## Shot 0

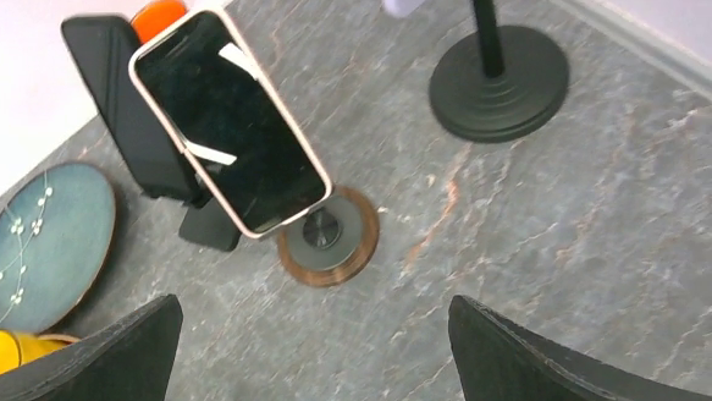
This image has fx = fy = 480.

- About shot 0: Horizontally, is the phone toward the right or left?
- Left.
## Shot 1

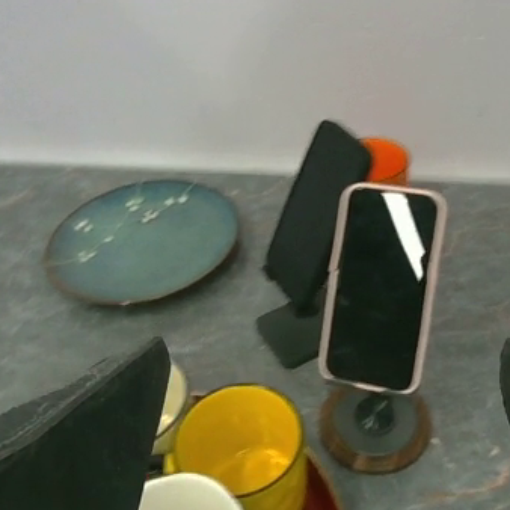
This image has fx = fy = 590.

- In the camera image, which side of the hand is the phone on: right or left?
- Right.
